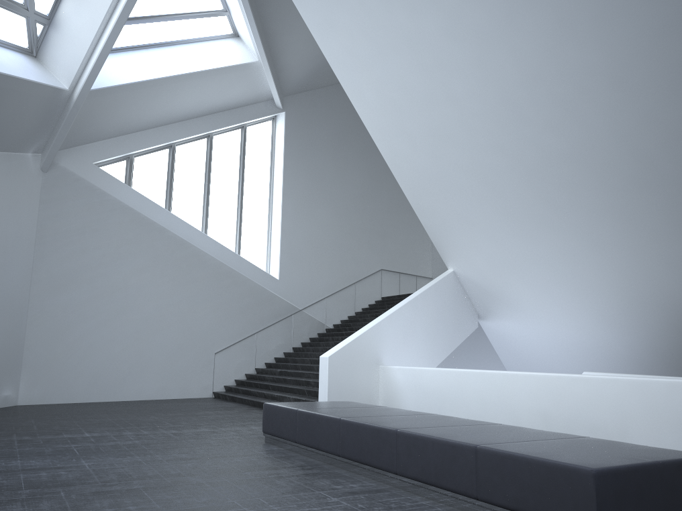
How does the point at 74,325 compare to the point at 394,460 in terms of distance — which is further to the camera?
the point at 74,325

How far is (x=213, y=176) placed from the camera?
744 inches

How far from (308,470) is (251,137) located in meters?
15.1

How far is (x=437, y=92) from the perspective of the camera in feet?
36.0

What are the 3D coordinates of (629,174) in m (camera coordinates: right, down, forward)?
(4.43, -1.24, 9.14)

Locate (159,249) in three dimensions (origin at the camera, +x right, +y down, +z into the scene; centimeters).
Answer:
(-507, -18, 1663)

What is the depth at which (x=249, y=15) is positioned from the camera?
1480 cm

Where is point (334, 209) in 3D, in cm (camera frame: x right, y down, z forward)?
(-23, -169, 2186)

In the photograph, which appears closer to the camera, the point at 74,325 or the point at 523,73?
the point at 523,73

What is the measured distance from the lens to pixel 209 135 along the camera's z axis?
1881 centimetres

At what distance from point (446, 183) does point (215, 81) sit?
775cm

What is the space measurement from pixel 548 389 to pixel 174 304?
1104 centimetres

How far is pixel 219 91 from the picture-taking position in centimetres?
1754

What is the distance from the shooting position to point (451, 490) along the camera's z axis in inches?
205

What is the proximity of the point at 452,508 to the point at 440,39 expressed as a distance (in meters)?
7.44

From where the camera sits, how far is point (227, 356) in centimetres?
1790

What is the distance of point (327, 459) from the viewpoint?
7165 millimetres

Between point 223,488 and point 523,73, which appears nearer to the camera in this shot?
point 223,488

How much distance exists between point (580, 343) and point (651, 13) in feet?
30.8

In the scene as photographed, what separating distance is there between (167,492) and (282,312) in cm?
1406

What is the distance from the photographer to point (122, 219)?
1593cm

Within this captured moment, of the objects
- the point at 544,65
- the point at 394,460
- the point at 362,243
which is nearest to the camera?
the point at 394,460

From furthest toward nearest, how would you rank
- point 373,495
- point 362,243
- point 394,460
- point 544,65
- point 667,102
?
point 362,243 → point 544,65 → point 667,102 → point 394,460 → point 373,495
